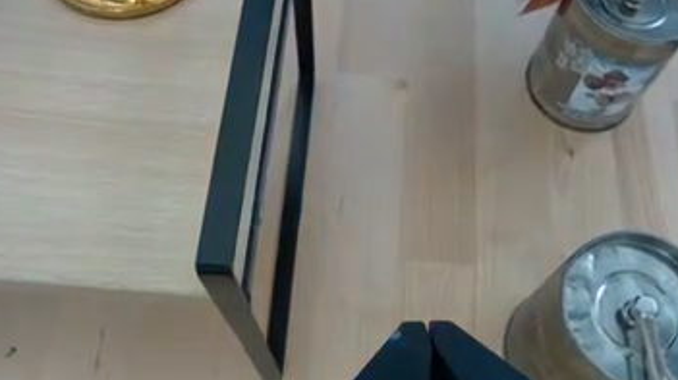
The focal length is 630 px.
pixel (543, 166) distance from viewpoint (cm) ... 40.7
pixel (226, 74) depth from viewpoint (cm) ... 24.8
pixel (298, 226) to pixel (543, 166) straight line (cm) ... 16.5
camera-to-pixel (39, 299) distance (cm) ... 35.0
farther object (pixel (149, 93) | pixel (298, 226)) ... pixel (298, 226)
